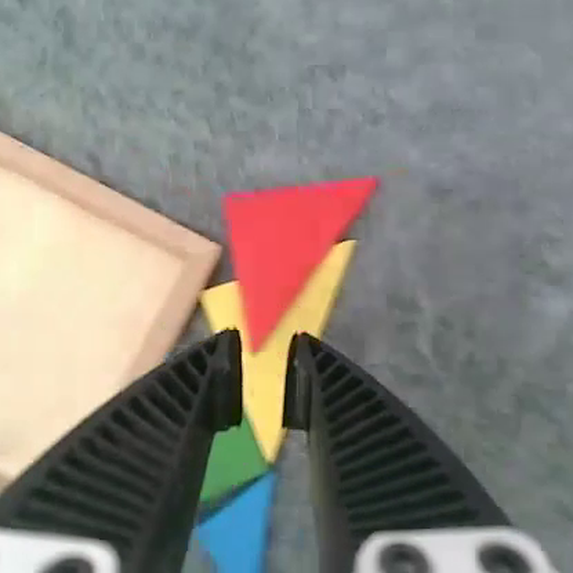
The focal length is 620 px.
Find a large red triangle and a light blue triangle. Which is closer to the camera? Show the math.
Large red triangle: at (283, 231), depth ≈ 25.4 cm
Light blue triangle: at (231, 535), depth ≈ 21.8 cm
Compare the depths: 21.8 < 25.4
Closer: light blue triangle
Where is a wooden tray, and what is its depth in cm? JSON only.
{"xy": [7, 290], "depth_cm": 23.1}
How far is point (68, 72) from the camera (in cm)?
26.0
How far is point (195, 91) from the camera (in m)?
0.27
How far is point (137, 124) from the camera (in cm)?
25.9
